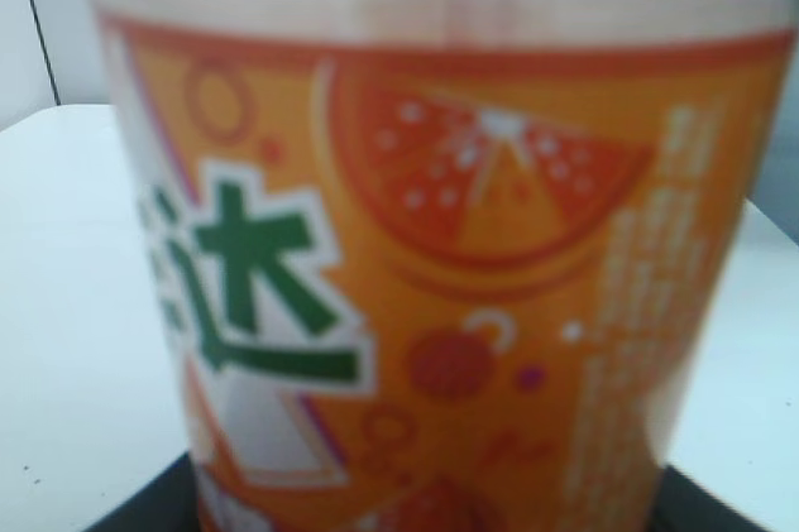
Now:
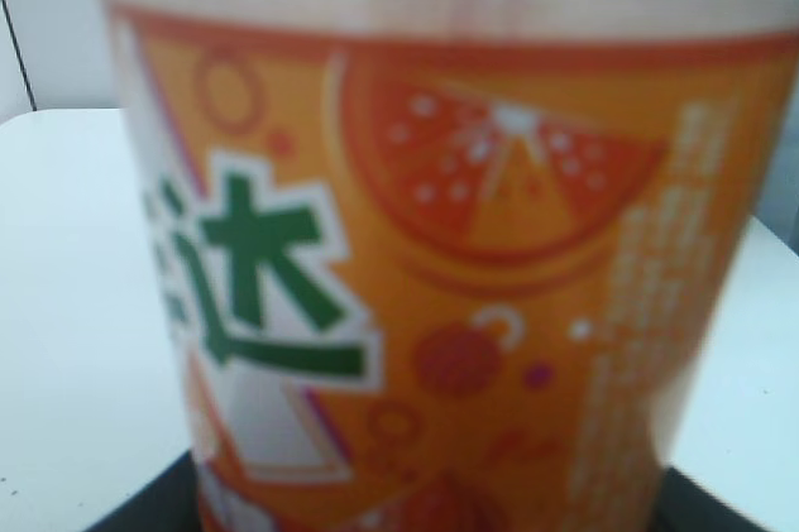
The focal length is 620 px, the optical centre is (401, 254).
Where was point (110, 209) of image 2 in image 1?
[130, 202]
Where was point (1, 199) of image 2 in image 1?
[24, 189]
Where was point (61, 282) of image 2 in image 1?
[81, 274]
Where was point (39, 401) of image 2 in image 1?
[57, 391]
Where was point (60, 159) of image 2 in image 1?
[82, 152]
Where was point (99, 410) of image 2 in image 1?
[115, 402]
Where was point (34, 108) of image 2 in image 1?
[58, 102]
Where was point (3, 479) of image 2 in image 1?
[20, 468]
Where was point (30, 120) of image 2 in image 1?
[54, 112]
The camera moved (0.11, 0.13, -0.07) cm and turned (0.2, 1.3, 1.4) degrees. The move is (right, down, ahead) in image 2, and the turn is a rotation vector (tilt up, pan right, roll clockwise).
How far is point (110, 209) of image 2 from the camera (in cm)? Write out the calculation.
In image 1: (130, 202)
Lens distortion: small
Without the rotation = (130, 202) rotated by (-0.2, -1.3, -1.4) degrees = (112, 211)
Disparity in x = 112 - 110 = 2 px, too small to triangulate
Estimated depth ≈ 40.0 cm
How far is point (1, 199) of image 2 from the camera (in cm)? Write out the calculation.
In image 1: (24, 189)
Lens distortion: small
Without the rotation = (24, 189) rotated by (-0.2, -1.3, -1.4) degrees = (3, 200)
Disparity in x = 3 - 1 = 2 px, too small to triangulate
Estimated depth ≈ 41.5 cm
